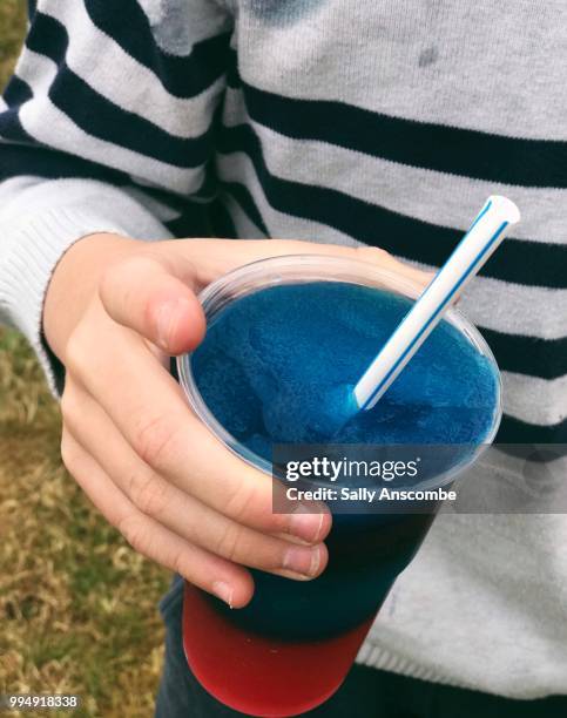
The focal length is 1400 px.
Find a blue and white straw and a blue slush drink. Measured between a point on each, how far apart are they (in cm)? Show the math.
Blue and white straw: pixel (437, 298), depth ≈ 38.6 cm
Blue slush drink: pixel (308, 399), depth ≈ 40.7 cm
Offset in the image plane ≈ 4.5 cm
Depth offset = 40.7 − 38.6 = 2.1 cm
Distance = √(offset in the image plane² + depth offset²) = √(4.5² + 2.1²) = 5.0 cm
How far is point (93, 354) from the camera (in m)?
0.439
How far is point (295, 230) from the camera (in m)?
0.556
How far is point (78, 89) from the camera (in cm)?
54.2
